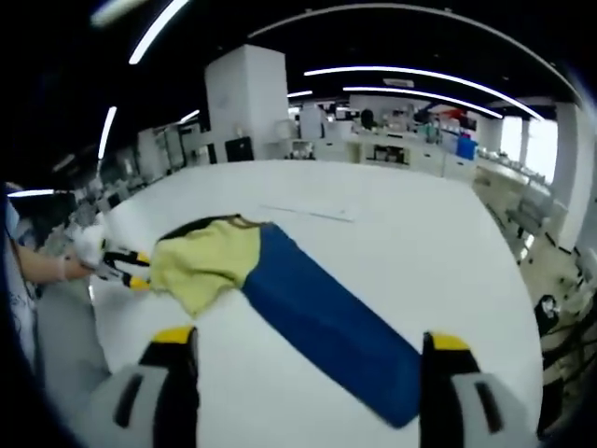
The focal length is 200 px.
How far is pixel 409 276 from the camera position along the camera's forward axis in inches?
11.86

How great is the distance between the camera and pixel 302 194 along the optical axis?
637 mm

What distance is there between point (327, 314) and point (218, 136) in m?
3.260

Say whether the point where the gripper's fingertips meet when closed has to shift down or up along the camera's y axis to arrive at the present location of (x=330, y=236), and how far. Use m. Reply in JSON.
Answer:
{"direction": "up", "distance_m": 0.064}

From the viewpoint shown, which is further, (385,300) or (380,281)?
(380,281)

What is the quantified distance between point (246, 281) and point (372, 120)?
19.932 feet

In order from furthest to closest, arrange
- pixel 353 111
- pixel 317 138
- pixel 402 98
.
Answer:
1. pixel 353 111
2. pixel 402 98
3. pixel 317 138

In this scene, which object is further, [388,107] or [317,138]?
[388,107]

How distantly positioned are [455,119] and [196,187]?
7209mm

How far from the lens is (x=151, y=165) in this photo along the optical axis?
4160mm

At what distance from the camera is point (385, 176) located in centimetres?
76.3

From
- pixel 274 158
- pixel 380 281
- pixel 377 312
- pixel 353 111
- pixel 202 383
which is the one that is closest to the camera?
pixel 202 383

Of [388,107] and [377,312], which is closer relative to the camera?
[377,312]

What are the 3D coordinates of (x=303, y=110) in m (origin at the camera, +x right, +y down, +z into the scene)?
(-0.040, -1.612, 2.050)

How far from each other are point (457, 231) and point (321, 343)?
17.28 inches

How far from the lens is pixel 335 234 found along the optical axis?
0.426 metres

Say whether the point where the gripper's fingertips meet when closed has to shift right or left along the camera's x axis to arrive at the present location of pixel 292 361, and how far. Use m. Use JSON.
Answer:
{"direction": "left", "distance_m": 0.029}

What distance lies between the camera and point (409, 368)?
17.4 centimetres

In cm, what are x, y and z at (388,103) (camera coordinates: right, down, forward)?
(268.1, -452.1, 488.0)

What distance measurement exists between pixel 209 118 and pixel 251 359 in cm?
349.3

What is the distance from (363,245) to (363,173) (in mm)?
539

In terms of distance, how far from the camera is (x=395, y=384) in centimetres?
16.1

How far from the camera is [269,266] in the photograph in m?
0.344

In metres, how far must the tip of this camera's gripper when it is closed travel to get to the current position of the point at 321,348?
0.116

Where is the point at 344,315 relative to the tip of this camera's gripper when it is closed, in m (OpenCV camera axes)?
(0.041, 0.047, 0.125)

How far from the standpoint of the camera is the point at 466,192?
2.043ft

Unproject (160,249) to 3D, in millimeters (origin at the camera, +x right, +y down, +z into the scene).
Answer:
(-294, 18, 317)
